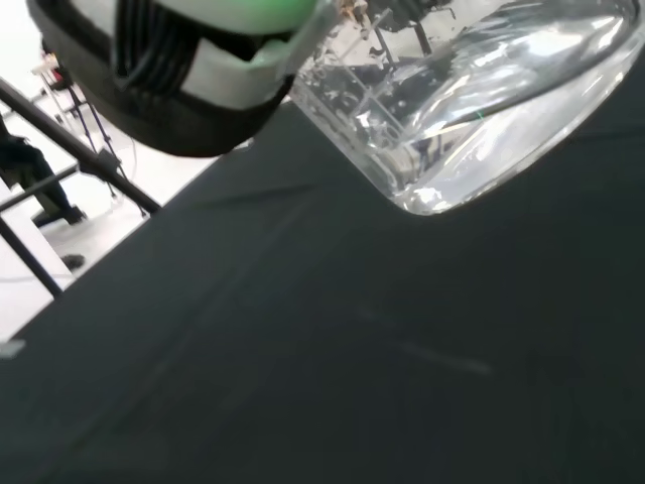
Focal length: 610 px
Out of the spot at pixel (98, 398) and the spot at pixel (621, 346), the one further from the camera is the spot at pixel (98, 398).
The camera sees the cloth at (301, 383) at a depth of 0.380 m.
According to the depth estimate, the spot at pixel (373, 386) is 0.352 m from the camera.
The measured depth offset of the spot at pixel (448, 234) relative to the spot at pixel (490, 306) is 0.086 m.
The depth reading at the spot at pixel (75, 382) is 0.492 m.
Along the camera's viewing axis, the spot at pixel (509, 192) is 0.476 m out.
